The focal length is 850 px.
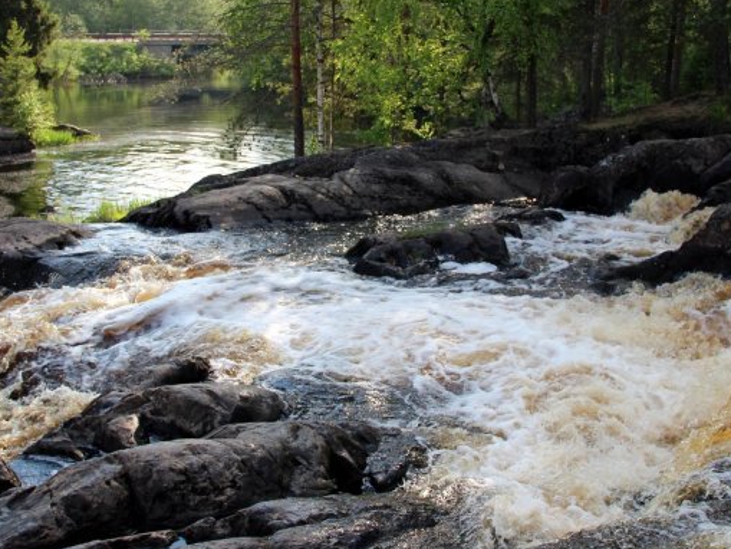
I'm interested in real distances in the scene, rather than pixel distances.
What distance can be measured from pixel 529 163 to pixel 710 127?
4739 mm

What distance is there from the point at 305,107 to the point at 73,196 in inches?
387

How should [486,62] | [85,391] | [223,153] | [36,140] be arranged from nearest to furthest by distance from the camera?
[85,391] → [486,62] → [223,153] → [36,140]

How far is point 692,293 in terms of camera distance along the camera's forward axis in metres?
12.9

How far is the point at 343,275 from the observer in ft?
49.8

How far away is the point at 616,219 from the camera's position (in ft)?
62.3

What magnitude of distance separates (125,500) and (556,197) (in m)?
15.2

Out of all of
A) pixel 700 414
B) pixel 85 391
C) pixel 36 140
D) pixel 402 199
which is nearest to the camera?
pixel 700 414

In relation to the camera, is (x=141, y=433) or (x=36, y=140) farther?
(x=36, y=140)

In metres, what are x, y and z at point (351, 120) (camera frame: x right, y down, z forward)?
(-0.61, -6.55, 35.58)

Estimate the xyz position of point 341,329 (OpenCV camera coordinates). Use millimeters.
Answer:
(-357, 796, 12304)

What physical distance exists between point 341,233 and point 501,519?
1226cm

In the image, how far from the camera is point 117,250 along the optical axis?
17.4 metres

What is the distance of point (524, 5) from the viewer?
2563 cm

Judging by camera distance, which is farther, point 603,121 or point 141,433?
point 603,121

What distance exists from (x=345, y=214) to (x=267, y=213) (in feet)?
6.24

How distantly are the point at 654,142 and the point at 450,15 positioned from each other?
27.7ft

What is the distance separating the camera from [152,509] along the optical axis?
7220mm

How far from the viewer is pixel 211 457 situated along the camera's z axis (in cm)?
770

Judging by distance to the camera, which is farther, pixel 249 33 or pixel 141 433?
pixel 249 33

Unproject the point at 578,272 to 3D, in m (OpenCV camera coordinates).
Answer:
(3.72, -0.05, 14.98)

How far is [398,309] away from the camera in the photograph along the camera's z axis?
1293cm

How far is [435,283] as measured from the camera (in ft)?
47.3
